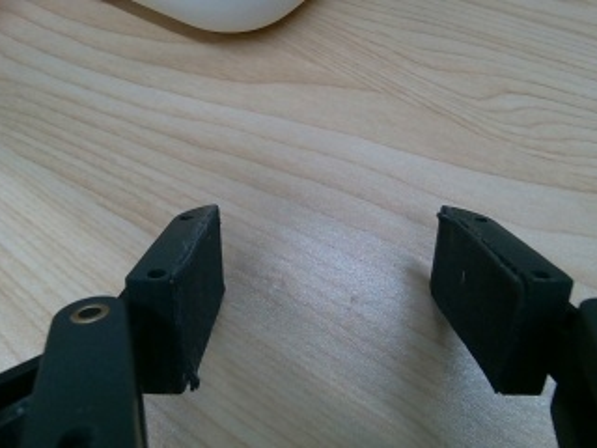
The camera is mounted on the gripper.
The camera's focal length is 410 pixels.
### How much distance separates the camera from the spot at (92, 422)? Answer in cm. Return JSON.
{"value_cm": 4.1}

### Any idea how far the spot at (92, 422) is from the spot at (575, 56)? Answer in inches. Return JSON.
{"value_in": 7.3}

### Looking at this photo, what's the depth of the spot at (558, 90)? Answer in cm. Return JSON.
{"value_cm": 14.3}

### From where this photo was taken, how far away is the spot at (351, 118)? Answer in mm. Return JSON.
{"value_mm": 136}

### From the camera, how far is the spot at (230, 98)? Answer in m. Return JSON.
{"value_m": 0.140}

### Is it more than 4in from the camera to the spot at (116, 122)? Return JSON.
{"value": true}

